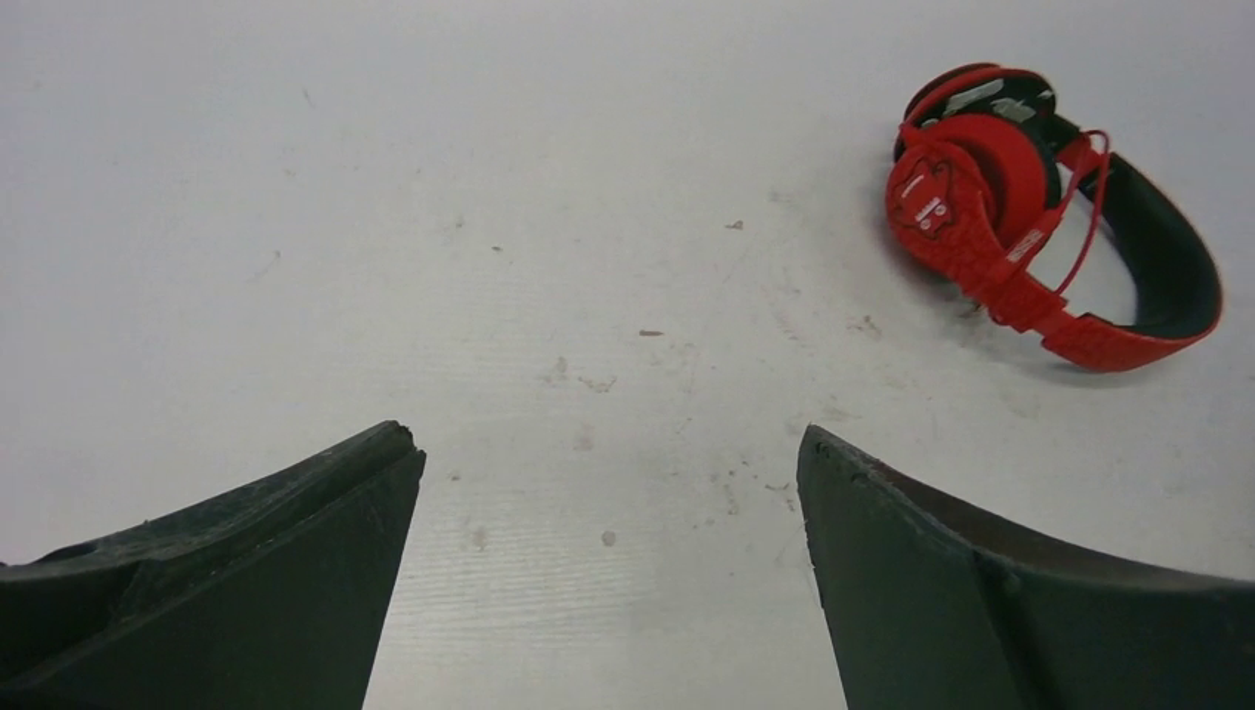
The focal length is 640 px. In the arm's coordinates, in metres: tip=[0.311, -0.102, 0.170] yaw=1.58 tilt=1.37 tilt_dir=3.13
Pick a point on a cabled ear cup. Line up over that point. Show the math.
Cabled ear cup: pixel (1013, 156)
Going straight down, the gripper lands at: (567, 562)
Gap right in the image ≈ 0.206 m
Gap up in the image ≈ 0.186 m
Image right, in the arm's axes = (cos(yaw), sin(yaw)) = (cos(1.58), sin(1.58)) = (-0.009, 1.000)
Image up, in the arm's axes = (-sin(yaw), cos(yaw)) = (-1.000, -0.009)
Move = gap right * image right + gap up * image up = 0.206 * (-0.009, 1.000) + 0.186 * (-1.000, -0.009) = (-0.188, 0.204) m
Target = tip + move = (0.311, -0.102) + (-0.188, 0.204) = (0.123, 0.102) m
Distance to move = sqrt((-0.188)^2 + 0.204^2) = 0.277 m
Lined up to begin with (within 0.02 m)? 0.277 >= 0.02, so no
